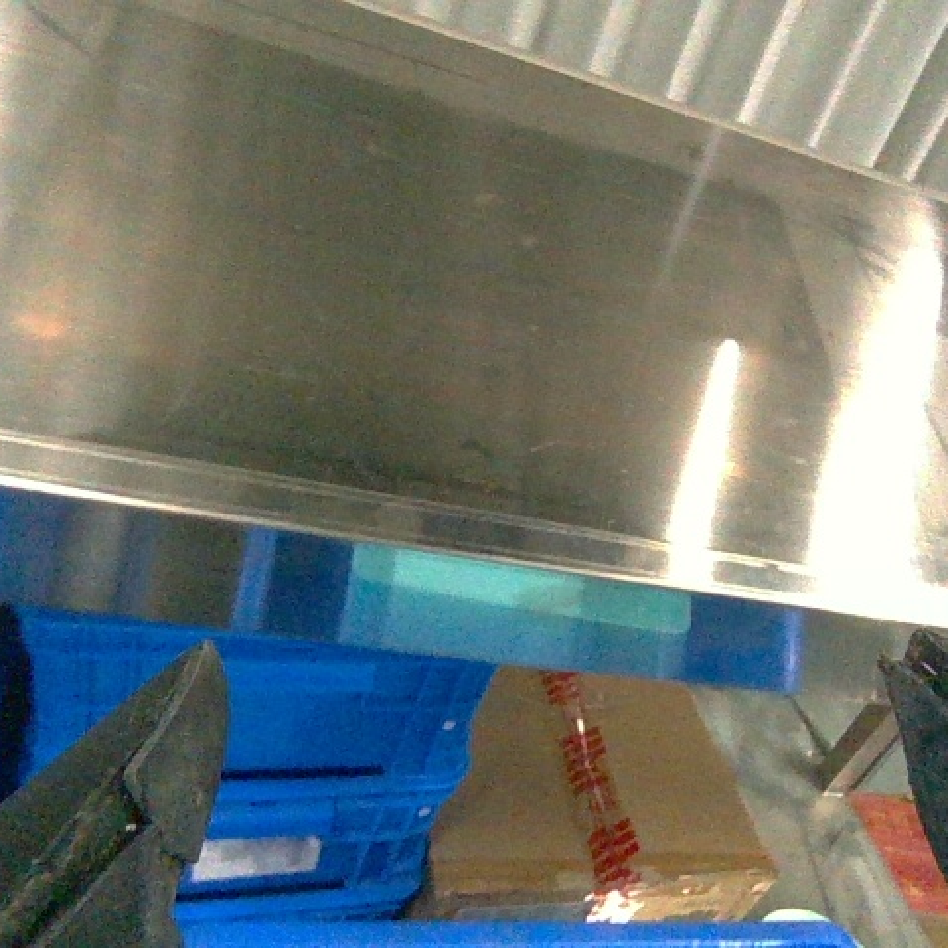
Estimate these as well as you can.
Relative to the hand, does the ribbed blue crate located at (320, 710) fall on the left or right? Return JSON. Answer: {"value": "left"}
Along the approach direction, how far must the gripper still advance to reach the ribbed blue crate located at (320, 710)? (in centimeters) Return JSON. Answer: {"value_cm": 29.9}
